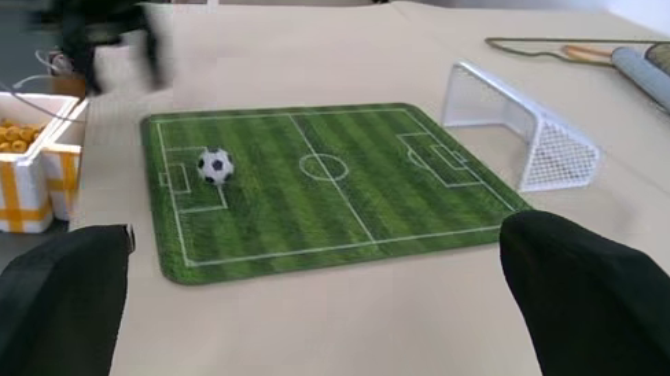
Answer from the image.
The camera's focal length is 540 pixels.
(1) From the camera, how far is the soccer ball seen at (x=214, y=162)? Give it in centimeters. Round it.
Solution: 34cm
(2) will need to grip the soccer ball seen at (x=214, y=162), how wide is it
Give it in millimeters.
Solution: 23mm
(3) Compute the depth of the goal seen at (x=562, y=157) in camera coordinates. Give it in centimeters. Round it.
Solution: 36cm
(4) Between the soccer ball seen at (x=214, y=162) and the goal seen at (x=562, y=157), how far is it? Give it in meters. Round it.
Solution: 0.23m
